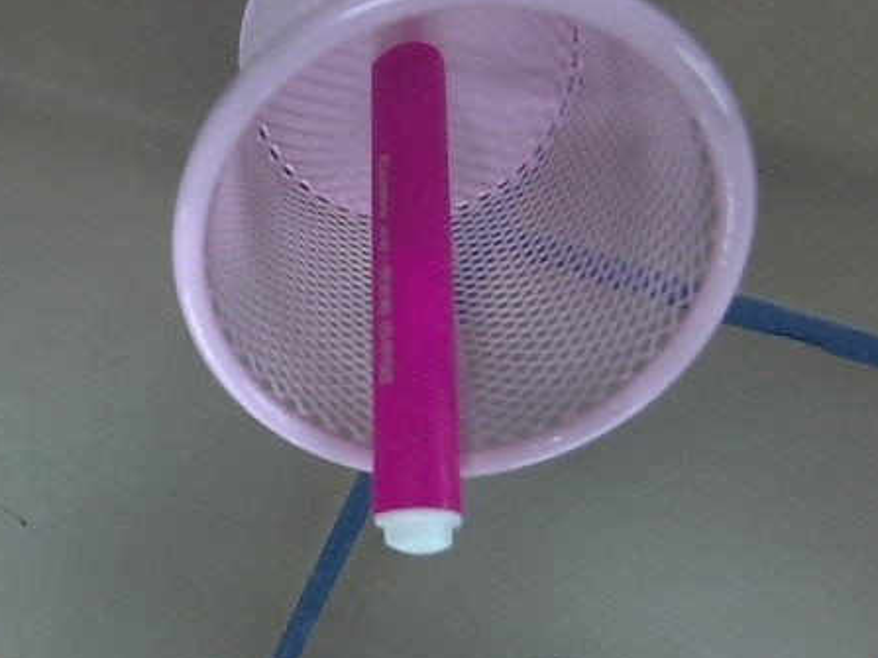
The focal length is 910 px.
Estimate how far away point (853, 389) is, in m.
0.274
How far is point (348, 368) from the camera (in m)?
0.181
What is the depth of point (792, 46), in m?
0.212
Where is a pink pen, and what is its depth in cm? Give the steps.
Pixel: (417, 493)
Edges: (374, 297), (453, 297)
Apparent size = 453 − 374 = 79 px
True size ≈ 1.4 cm
Distance from the camera = focal length × true size / apparent size = 910 × 1.4 / 79 = 16.1 cm
